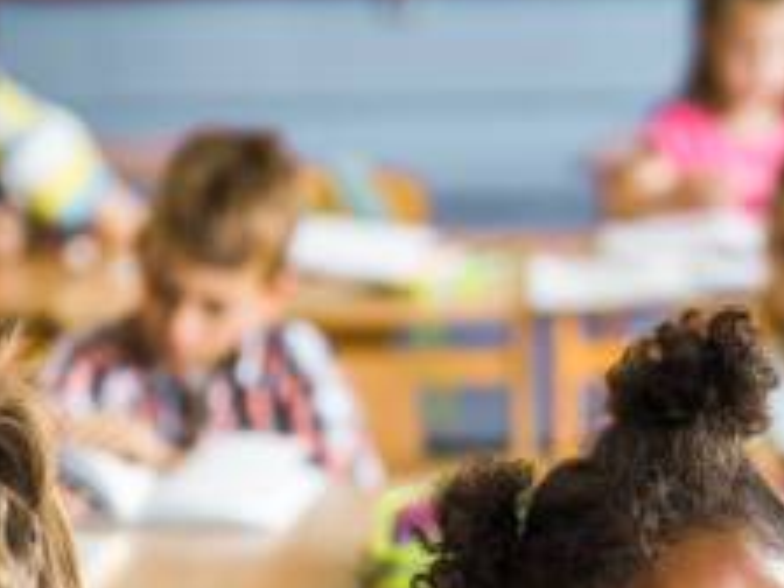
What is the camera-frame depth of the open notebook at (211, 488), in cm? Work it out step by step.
Edge pixels: (65, 473), (328, 486)
Actual span parallel to the image plane ~ 31.0 cm
Span in the image = sqrt((328 - 65)**2 + (486 - 473)**2) = 263 px
Focal length ~ 2440 px
Distance from the camera = focal length * actual span / span in the image = 2440 * 31.0 / 263 = 287.6 cm
